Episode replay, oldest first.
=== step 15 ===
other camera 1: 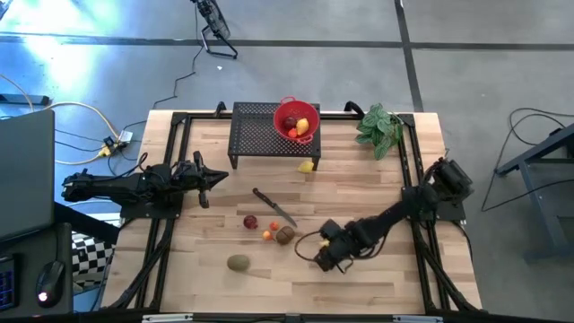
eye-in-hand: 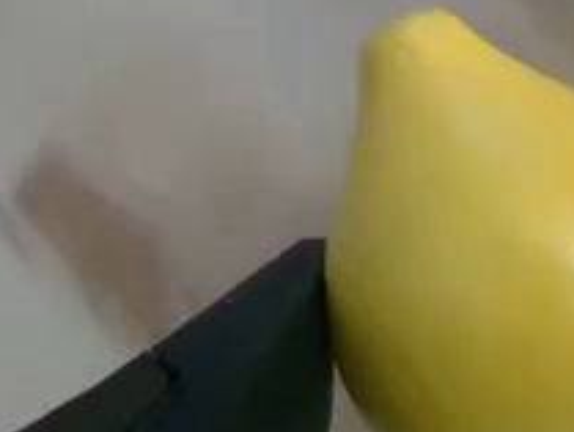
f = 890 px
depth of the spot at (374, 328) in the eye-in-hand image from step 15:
91 mm
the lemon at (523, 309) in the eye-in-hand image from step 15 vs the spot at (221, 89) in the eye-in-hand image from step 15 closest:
the lemon at (523, 309) in the eye-in-hand image from step 15
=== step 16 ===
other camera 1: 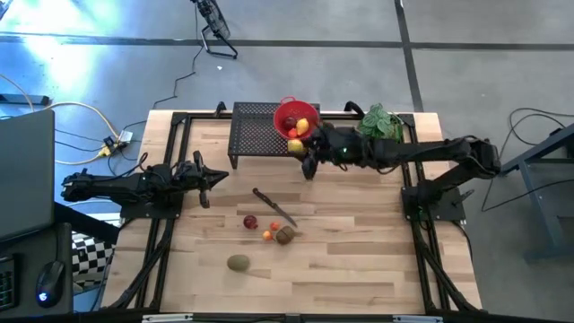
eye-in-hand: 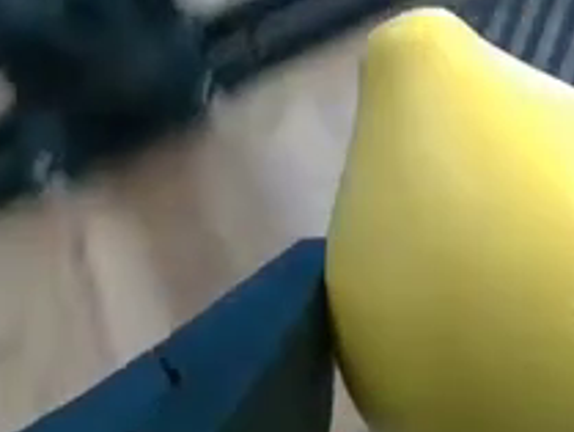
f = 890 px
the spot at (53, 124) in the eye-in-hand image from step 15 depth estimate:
153 mm
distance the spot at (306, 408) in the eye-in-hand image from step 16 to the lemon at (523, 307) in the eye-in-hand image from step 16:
23 mm
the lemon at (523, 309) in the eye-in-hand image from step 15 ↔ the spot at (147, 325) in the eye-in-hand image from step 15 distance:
86 mm
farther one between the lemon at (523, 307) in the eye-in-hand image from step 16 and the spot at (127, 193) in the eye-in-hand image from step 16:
the spot at (127, 193) in the eye-in-hand image from step 16
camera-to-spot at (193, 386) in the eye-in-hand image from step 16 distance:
72 mm
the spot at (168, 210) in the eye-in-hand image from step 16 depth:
541 mm
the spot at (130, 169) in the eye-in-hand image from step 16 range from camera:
579 mm
